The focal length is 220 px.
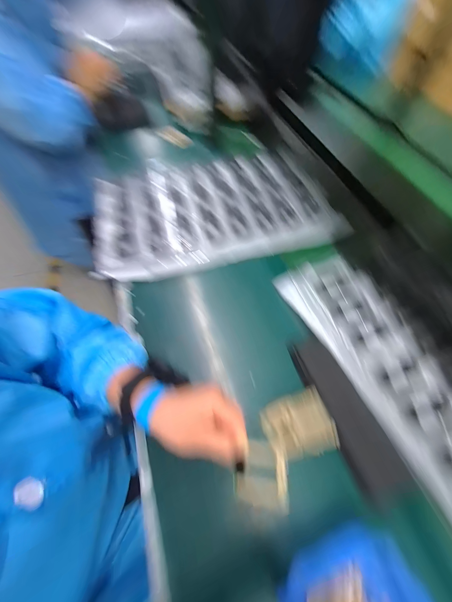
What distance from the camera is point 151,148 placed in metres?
0.685

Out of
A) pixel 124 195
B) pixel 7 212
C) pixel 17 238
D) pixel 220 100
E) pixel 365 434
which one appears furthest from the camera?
pixel 17 238

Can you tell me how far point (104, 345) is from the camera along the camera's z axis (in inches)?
10.82

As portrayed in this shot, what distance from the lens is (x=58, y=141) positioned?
1.820 ft

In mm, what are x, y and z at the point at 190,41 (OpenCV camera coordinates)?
(-134, -985, 833)

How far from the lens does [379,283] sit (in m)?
0.415

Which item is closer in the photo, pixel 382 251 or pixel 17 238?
pixel 382 251

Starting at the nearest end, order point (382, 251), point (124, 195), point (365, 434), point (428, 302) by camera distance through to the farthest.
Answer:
point (365, 434)
point (428, 302)
point (382, 251)
point (124, 195)

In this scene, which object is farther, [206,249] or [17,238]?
[17,238]

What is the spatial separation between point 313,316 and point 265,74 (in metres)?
0.861

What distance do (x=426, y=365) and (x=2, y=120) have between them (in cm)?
97.3

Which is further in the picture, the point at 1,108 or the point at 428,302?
the point at 1,108

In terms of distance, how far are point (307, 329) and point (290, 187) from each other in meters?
0.366

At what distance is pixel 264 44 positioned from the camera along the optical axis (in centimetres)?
68.1

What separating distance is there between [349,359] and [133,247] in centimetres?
44.5

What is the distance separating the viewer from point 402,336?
0.368m

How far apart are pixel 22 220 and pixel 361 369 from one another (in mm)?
1155

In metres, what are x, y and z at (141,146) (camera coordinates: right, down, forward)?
(-0.261, -0.477, 0.676)

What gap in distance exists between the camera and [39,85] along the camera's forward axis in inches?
19.36

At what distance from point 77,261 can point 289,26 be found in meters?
1.153

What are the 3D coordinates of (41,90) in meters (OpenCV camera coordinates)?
(-0.418, -0.478, 0.496)

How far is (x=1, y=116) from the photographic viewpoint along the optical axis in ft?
1.590

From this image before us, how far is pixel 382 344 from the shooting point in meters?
0.362
